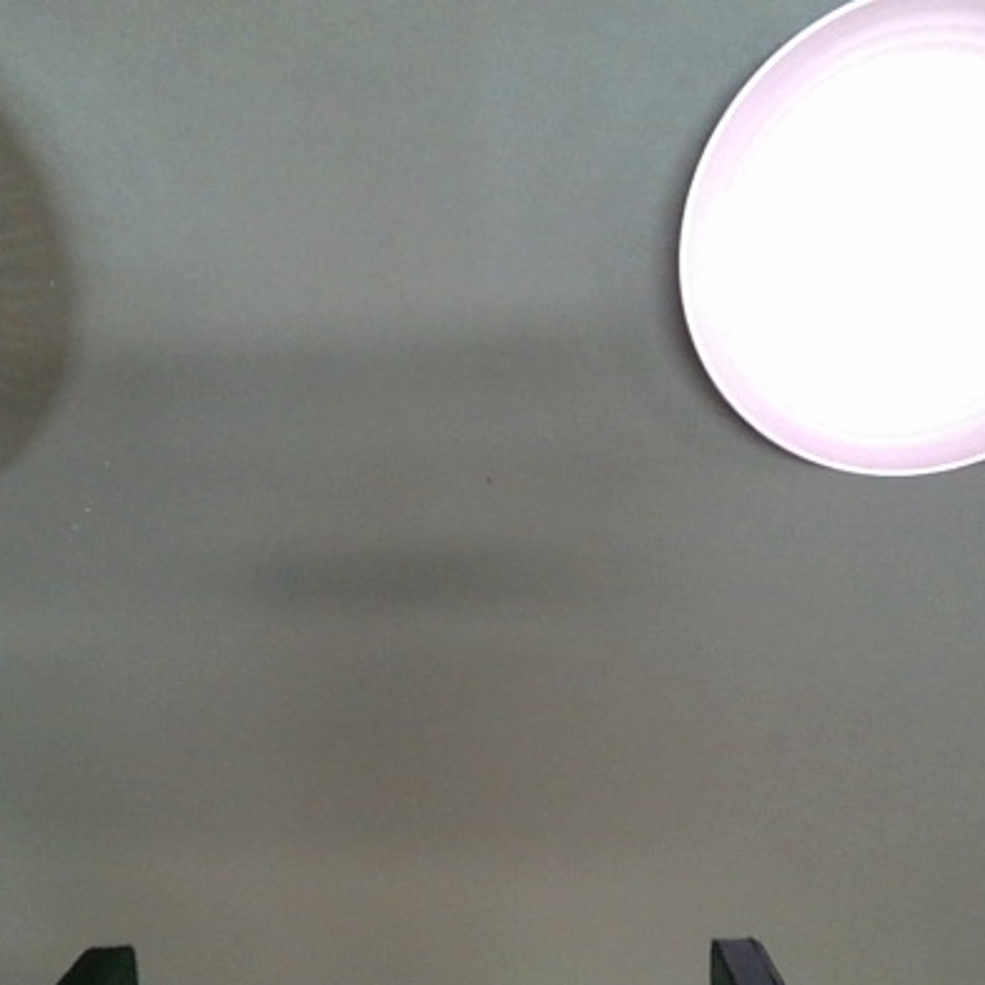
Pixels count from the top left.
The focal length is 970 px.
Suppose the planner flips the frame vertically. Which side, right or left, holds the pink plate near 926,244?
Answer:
right
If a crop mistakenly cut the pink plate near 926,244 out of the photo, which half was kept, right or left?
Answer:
left
